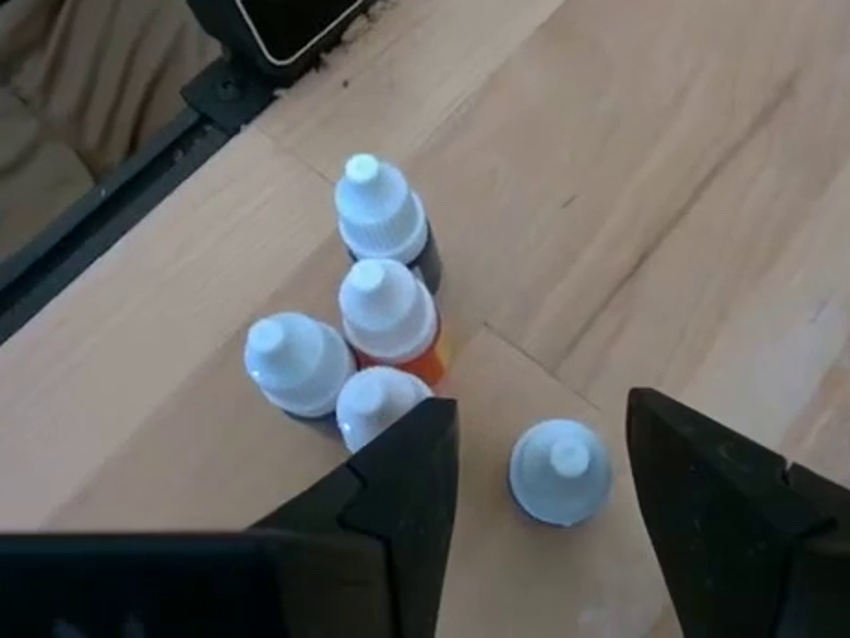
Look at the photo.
Input: Pushing the white cap at (302, 367) away from the small white-capped bottle at (560, 463): right or left, camera view?
Output: Left
Input: If the camera were centred on the small white-capped bottle at (560, 463) and should pan to centre the white cap at (302, 367), which pan direction would be an error, right or left?
Output: Right
Input: Suppose a haze effect is added that grows stronger toward the bottom of the picture; which of the white cap at (302, 367) or the small white-capped bottle at (560, 463) looks hazier?
Output: The small white-capped bottle
